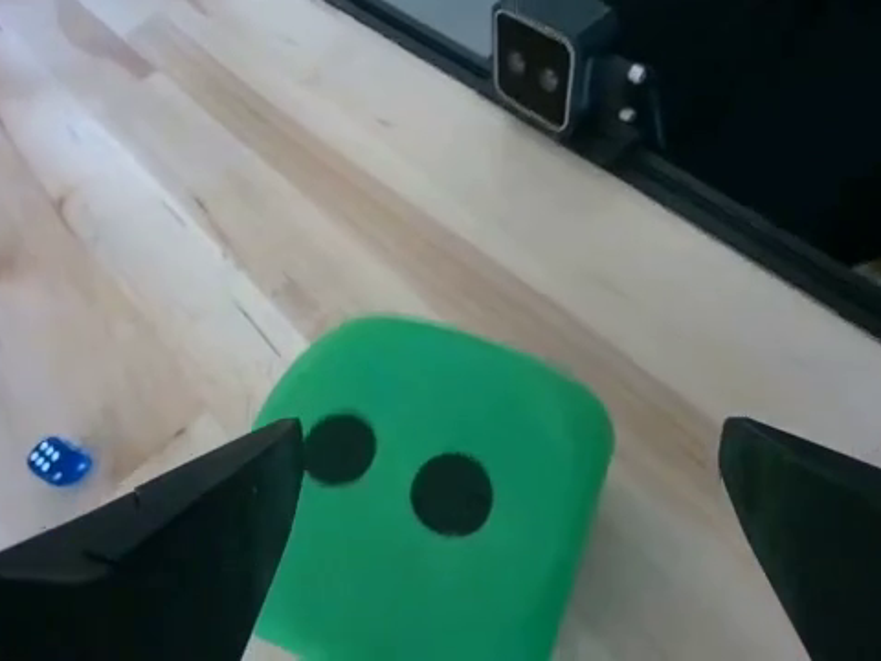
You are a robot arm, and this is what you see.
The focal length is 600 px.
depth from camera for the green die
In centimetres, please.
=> It's about 12.5 centimetres away.
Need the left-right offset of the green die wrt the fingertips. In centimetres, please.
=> 1.1 centimetres to the left, approximately.
